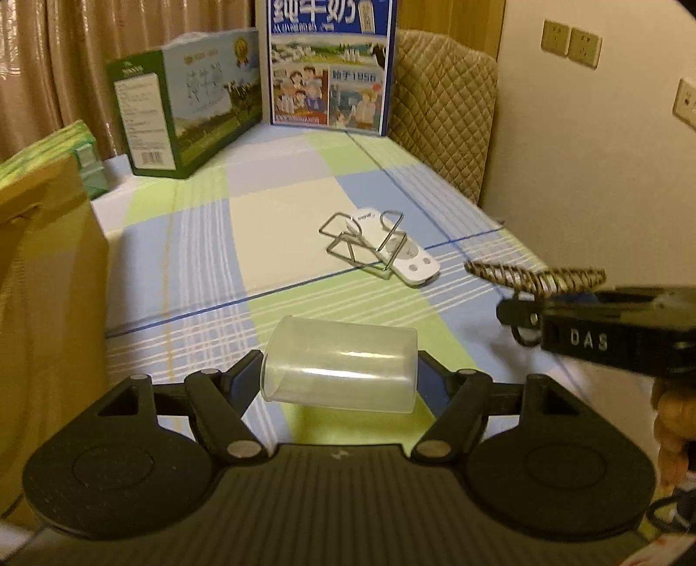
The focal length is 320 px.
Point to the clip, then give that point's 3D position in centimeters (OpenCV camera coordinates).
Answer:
[535,274], at (12.5, -0.1, 18.1)

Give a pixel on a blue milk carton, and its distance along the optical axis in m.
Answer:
[331,65], 0.470 m

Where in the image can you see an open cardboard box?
[44, 305]

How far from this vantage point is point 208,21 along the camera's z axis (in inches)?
36.62

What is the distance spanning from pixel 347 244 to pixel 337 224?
0.038 meters

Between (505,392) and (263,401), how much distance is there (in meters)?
0.169

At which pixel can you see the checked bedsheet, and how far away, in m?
[279, 218], 0.360 m

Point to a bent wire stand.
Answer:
[361, 240]

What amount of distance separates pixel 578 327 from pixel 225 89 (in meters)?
0.553

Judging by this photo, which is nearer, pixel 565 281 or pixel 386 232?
pixel 565 281

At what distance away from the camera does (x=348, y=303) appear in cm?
27.7

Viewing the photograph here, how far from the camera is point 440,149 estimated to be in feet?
2.406

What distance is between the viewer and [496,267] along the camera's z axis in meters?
0.185

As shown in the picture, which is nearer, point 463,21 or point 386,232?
point 386,232

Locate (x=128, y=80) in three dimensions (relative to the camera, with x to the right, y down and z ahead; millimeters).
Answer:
(-293, -272, 317)

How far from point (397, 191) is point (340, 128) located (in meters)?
0.225

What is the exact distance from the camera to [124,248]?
0.316m

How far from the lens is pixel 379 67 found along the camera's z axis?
1.491 feet

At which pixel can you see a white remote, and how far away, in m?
(413, 261), 0.296 m

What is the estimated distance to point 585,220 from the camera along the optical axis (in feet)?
2.087

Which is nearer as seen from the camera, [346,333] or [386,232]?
[346,333]

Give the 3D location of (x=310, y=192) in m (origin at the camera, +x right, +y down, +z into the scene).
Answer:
(-0.038, -0.107, 0.401)

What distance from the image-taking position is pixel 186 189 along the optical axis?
40.5cm
